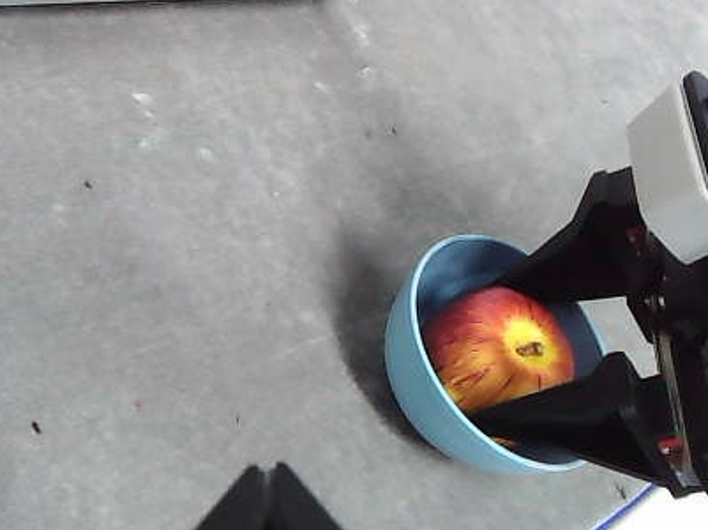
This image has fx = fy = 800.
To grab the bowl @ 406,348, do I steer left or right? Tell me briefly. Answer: Should be right.
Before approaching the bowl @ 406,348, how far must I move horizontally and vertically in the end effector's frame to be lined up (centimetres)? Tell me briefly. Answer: Go 6.1 centimeters right and 7.8 centimeters down.
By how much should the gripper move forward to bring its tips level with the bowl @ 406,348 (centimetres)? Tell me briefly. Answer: Approx. 22.2 centimeters.
